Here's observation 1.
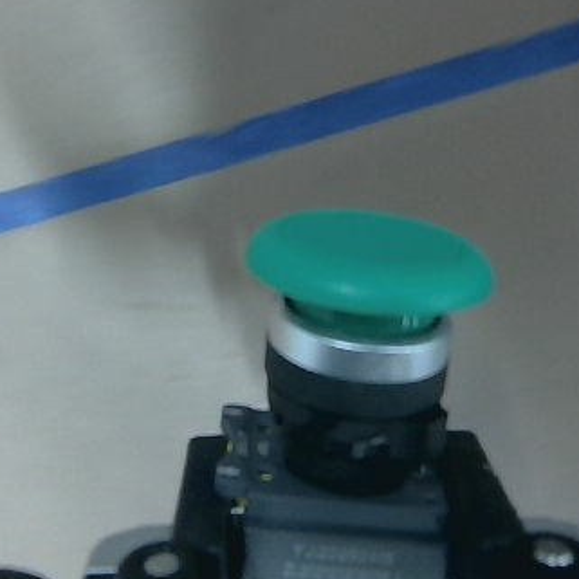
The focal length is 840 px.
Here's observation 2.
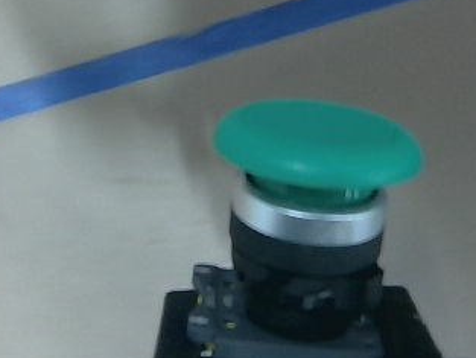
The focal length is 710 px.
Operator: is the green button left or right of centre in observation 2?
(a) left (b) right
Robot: (b) right
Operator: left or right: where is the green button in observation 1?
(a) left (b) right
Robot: (b) right
